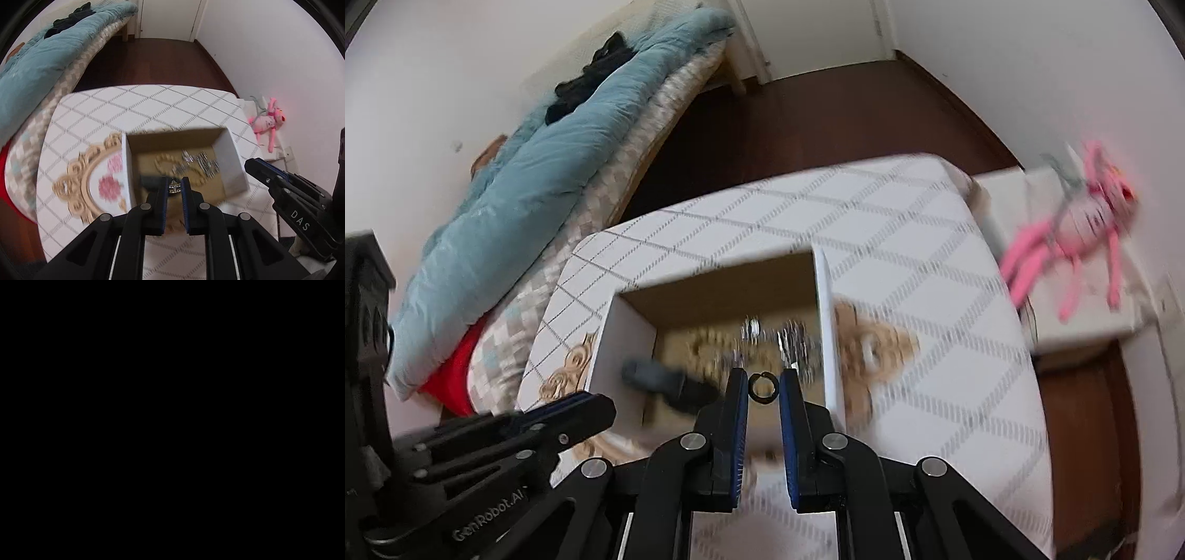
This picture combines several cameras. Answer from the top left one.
Operator: Report the depth value at the box at pixel x=234, y=155.
Robot: The camera is separated from the box at pixel x=234, y=155 by 0.209 metres.
Operator: camera to the point at x=254, y=154 distance pls
Robot: The scene depth at the point at x=254, y=154 is 0.294 metres.
Operator: What's the distance from my viewpoint to the point at x=274, y=129?
Robot: Along the camera's viewing axis, the point at x=274, y=129 is 0.607 metres out.
Operator: Next: the point at x=206, y=83 or the point at x=133, y=97, which is closer to the camera?
Robot: Looking at the point at x=206, y=83 and the point at x=133, y=97, what sits nearer the lens is the point at x=133, y=97.
